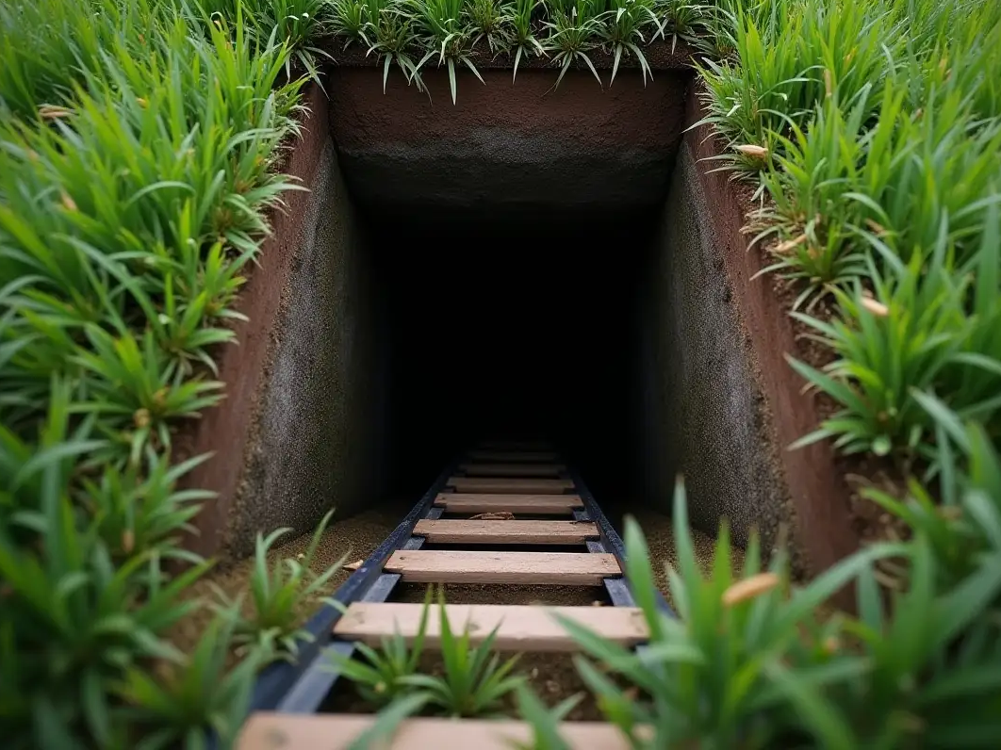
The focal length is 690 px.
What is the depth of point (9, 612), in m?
0.548
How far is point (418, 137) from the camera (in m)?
1.405
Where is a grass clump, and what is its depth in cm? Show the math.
Pixel: (445, 689)
Edges: (334, 665), (521, 676)
Apparent span = √((521 − 334)² + (676 − 665)²) = 187 px
Real span ≈ 17.8 cm
Depth = focal length × real span / apparent span = 690 × 17.8 / 187 = 65.7 cm
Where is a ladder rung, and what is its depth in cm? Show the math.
Pixel: (415, 734)
Edges: (240, 734), (627, 741)
Apparent span = √((627 − 240)² + (741 − 734)²) = 387 px
Real span ≈ 33.2 cm
Depth = focal length × real span / apparent span = 690 × 33.2 / 387 = 59.2 cm
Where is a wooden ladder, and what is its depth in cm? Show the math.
Pixel: (421, 560)
Edges: (240, 748), (596, 508)
Apparent span = √((596 − 240)² + (748 − 508)²) = 429 px
Real span ≈ 57.0 cm
Depth = focal length × real span / apparent span = 690 × 57.0 / 429 = 91.7 cm
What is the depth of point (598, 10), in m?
1.245
